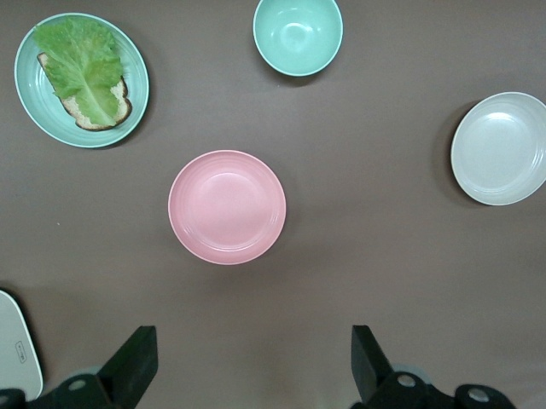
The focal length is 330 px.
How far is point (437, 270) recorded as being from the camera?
62.9 centimetres

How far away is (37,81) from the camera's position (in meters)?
0.52

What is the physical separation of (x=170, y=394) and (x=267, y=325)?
0.24m

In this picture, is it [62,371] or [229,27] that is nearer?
[229,27]

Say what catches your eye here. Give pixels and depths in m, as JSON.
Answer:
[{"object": "cream-beige plate", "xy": [501, 148], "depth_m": 0.589}, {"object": "pink plate", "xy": [227, 208], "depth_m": 0.582}]

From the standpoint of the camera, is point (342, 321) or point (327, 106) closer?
point (327, 106)

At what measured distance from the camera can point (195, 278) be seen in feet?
1.98

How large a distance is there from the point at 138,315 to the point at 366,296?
1.403 ft

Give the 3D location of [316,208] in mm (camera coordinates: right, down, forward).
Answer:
(72, 0, 593)

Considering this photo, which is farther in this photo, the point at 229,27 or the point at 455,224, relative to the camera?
the point at 455,224

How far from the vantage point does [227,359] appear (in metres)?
0.63

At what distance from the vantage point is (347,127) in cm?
57.1

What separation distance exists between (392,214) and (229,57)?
39.2cm

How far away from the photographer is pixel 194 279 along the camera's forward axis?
23.71 inches

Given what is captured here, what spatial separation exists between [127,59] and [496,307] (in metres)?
0.81

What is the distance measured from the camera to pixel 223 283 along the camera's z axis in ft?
1.99

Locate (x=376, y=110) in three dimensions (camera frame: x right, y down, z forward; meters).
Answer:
(0.174, -0.169, 0.569)

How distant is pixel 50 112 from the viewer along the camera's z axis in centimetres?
52.4
